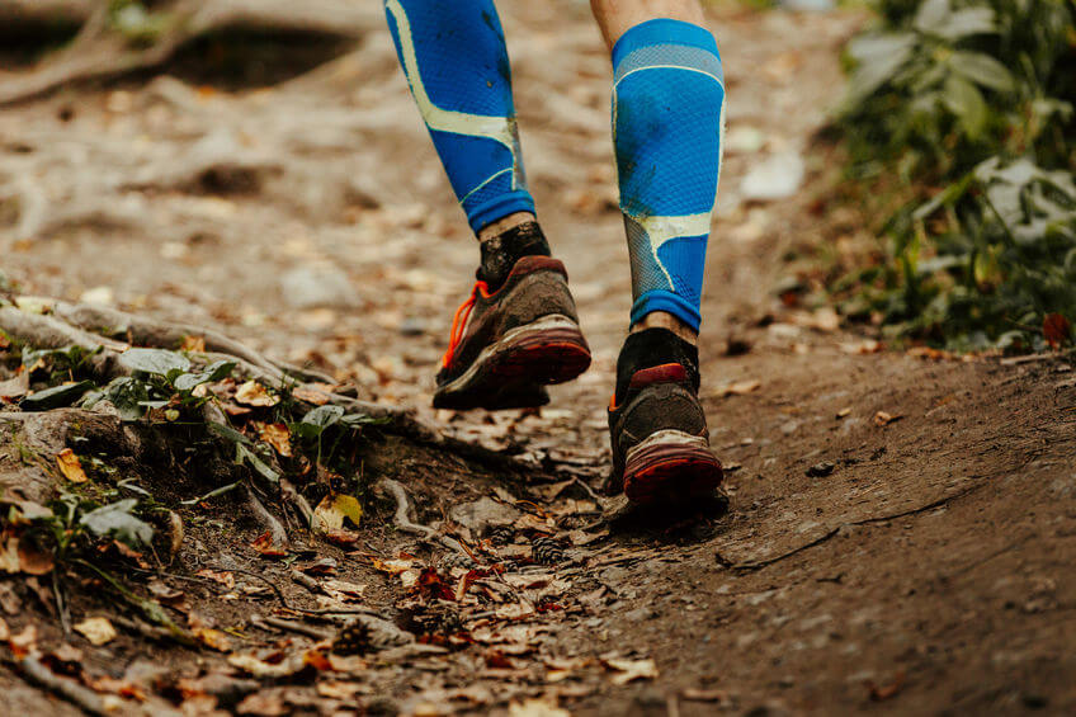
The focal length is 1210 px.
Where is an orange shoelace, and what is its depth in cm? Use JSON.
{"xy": [462, 321], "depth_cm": 130.7}
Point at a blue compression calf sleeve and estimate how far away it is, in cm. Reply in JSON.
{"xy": [666, 159], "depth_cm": 120.4}
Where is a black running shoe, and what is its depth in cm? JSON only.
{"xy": [660, 423], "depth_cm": 114.7}
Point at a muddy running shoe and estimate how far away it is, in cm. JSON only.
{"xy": [513, 340], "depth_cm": 120.1}
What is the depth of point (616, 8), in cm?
125.0
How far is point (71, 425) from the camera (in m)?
1.073
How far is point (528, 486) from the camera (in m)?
1.353
